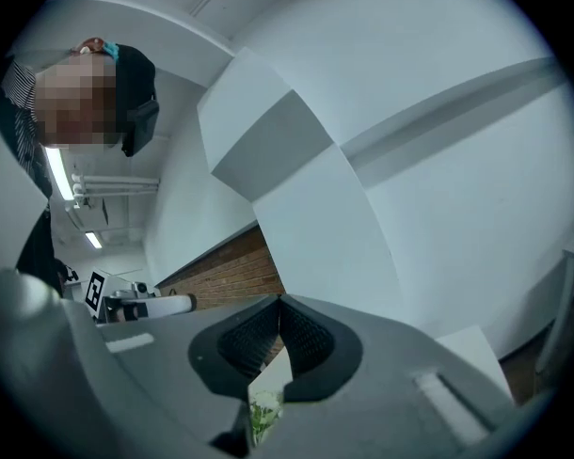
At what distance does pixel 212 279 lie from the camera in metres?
1.266

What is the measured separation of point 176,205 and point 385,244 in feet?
5.620

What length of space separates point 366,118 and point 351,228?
0.361 metres

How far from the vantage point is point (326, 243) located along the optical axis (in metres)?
0.455

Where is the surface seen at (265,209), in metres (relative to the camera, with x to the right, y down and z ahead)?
(-0.086, -0.083, 0.568)

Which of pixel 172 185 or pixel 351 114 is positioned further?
pixel 172 185

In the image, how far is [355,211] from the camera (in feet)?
1.301

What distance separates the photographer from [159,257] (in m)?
1.996

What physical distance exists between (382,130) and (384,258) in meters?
0.431

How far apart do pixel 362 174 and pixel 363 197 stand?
214mm

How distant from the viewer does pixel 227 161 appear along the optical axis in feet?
1.476

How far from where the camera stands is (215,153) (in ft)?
1.515

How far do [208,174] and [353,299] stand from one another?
1.076 metres

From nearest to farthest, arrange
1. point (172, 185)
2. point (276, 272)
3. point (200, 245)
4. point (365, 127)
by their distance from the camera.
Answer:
1. point (365, 127)
2. point (276, 272)
3. point (200, 245)
4. point (172, 185)

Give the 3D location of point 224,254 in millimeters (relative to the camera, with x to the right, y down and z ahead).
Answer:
(-508, 205, 1083)

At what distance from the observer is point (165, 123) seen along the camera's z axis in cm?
115.8

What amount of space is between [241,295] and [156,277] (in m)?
3.260

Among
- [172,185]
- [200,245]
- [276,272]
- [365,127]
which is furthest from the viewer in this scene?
[172,185]

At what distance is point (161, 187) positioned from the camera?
155.6cm

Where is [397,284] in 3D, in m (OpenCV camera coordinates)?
(0.331, 0.165, 0.351)

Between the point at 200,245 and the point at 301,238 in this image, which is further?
the point at 200,245

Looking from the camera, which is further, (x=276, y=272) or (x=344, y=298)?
(x=276, y=272)

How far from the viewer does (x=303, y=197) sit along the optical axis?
0.477 metres
